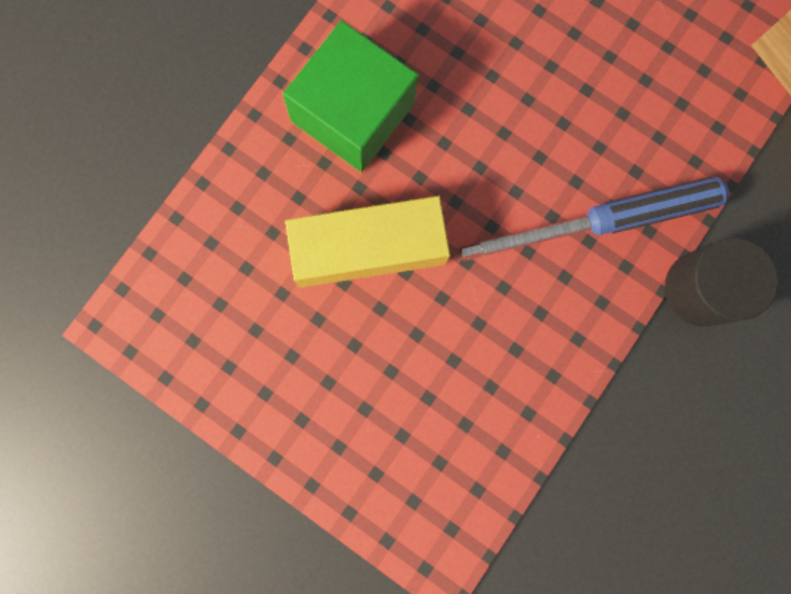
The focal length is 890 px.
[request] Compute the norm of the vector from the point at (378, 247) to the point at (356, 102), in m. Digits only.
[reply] 0.07
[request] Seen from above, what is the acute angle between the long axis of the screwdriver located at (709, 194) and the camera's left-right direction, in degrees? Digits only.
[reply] 14
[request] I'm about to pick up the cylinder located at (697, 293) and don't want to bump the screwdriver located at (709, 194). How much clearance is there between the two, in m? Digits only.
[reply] 0.02
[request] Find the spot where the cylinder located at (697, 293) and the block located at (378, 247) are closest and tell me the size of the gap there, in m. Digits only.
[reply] 0.11
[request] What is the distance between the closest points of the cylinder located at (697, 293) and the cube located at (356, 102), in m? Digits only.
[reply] 0.15
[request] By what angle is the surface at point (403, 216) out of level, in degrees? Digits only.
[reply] 0
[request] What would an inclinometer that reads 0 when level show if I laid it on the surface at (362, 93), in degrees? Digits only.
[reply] 0
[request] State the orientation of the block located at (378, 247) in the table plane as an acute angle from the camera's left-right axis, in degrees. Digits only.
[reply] 9
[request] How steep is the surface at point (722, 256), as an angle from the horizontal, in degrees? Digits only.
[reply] 0
